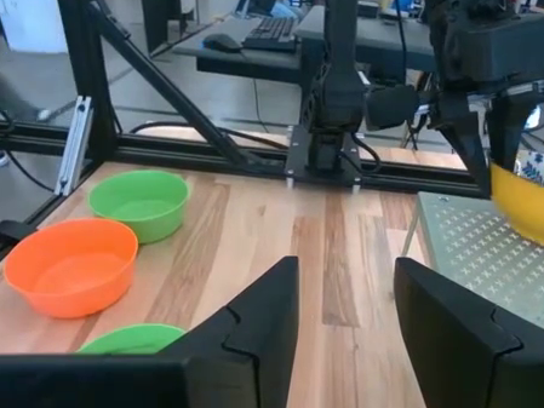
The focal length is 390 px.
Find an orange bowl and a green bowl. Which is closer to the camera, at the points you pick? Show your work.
Orange bowl: at (69, 264), depth ≈ 43.6 cm
Green bowl: at (139, 197), depth ≈ 54.4 cm
Depths: 43.6 < 54.4
Closer: orange bowl
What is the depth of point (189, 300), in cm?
41.7
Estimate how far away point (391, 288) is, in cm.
46.2
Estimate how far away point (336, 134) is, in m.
0.617
